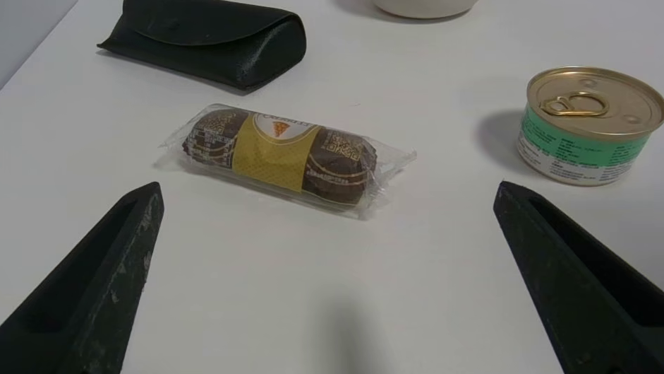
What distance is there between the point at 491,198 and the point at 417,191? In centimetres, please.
3.9

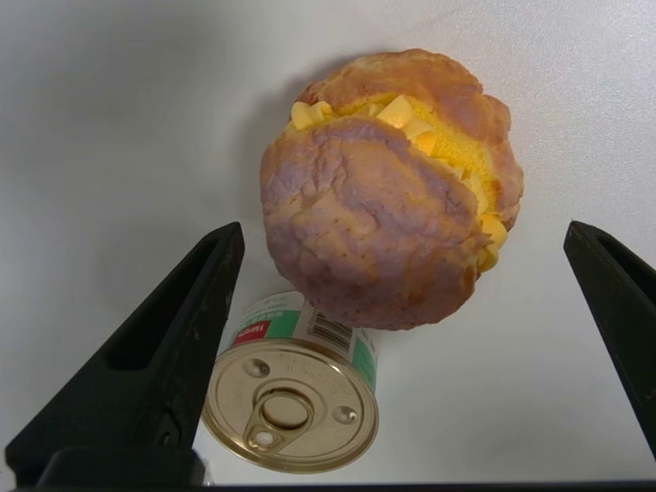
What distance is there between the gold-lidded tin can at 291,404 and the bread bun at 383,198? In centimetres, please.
9.7

